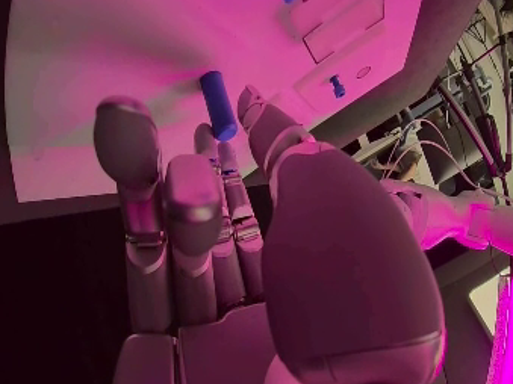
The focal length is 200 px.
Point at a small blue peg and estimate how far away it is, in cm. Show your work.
Position in the image: (220, 105)
Endpoints: (209, 71), (228, 141)
Apparent span = √((228 − 209)² + (141 − 71)²) = 73 px
Real span ≈ 4.5 cm
Depth = focal length × real span / apparent span = 200 × 4.5 / 73 = 12.3 cm
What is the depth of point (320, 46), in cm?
14.3
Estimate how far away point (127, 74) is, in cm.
10.0
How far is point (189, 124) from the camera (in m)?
0.183
